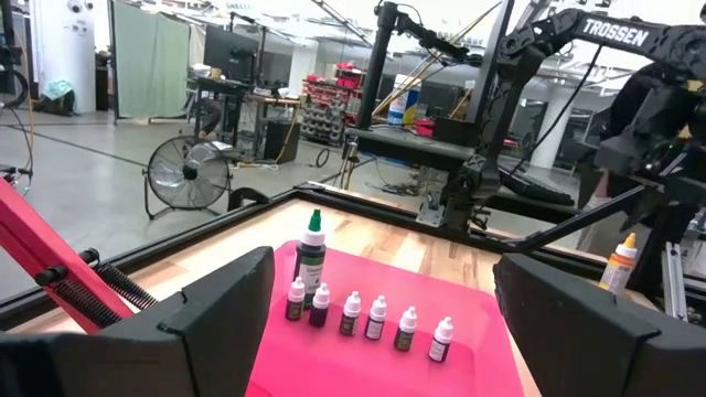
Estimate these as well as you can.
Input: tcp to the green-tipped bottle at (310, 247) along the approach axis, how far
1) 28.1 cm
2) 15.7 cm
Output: 1
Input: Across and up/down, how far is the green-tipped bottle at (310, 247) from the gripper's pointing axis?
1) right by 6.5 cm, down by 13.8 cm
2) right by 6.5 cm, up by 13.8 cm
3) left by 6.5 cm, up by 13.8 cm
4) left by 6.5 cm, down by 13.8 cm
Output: 4
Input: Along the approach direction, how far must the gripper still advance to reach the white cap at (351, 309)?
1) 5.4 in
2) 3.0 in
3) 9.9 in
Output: 3
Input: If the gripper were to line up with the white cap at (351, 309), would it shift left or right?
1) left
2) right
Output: 1
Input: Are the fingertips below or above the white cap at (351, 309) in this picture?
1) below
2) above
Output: 2
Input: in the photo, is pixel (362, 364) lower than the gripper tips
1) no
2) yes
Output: 2
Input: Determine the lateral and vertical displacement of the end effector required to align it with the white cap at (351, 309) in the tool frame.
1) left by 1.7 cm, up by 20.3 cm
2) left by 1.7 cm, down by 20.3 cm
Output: 2
